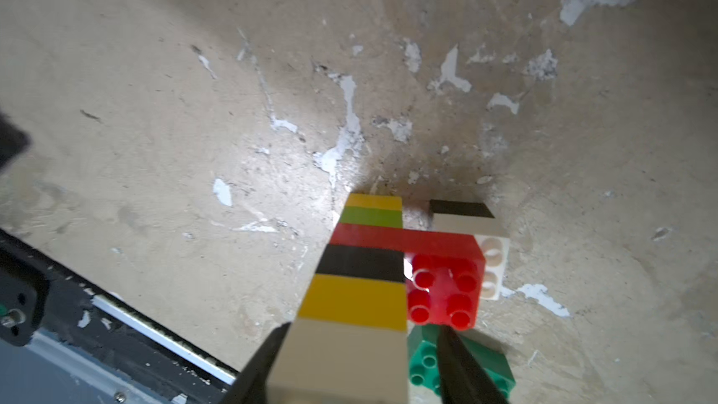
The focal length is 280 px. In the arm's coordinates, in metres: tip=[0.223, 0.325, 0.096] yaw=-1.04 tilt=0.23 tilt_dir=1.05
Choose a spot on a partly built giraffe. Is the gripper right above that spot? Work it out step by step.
Partly built giraffe: at (360, 262)
Going straight down, the gripper lands at: (377, 231)
Gap right in the picture: about -0.003 m
Gap up in the picture: about 0.019 m, after correcting for the viewing angle (in raw pixels, the point is below the landing spot)
Picture right, in the arm's axes = (cos(yaw), sin(yaw)) = (cos(-1.04), sin(-1.04)) = (0.506, -0.862)
Picture up, in the arm's axes = (-sin(yaw), cos(yaw)) = (0.862, 0.506)
Move = gap right * picture right + gap up * picture up = -0.003 * (0.506, -0.862) + 0.019 * (0.862, 0.506) = (0.015, 0.012) m
Target = tip + move = (0.223, 0.325) + (0.015, 0.012) = (0.238, 0.337) m
Length of the move = sqrt(0.015^2 + 0.012^2) = 0.019 m
Lined up (within 0.02 m)? 0.019 < 0.02, so yes
